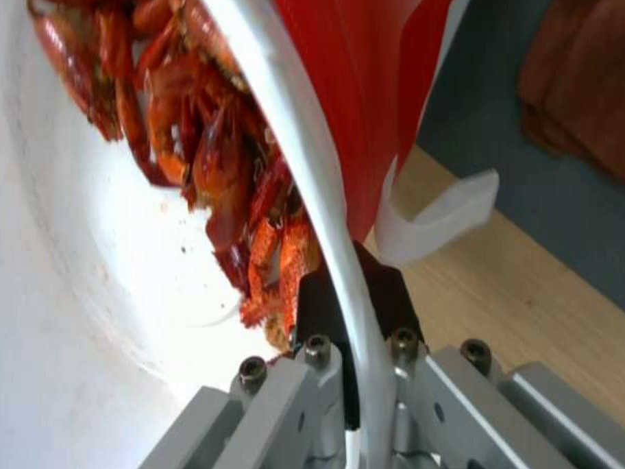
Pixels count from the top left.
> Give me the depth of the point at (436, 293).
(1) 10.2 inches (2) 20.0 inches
(2)
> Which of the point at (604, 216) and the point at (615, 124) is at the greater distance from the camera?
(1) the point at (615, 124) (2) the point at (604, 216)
(2)
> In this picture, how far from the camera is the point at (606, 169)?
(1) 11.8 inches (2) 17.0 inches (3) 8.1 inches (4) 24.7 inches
(1)
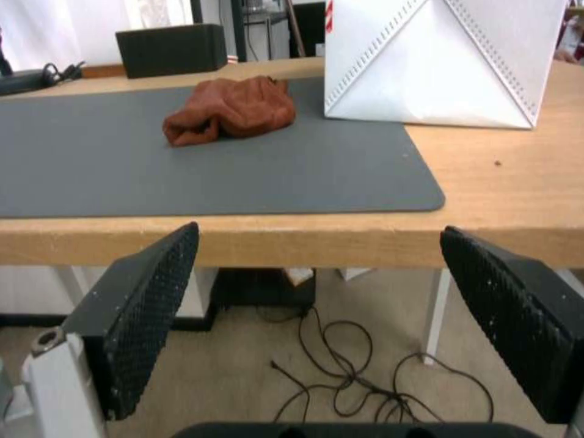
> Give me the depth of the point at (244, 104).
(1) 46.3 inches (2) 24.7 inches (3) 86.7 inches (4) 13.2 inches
(4)
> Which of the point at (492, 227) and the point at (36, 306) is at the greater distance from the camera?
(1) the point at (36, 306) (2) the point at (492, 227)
(1)
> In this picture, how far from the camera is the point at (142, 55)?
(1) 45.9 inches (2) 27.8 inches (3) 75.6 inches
(2)
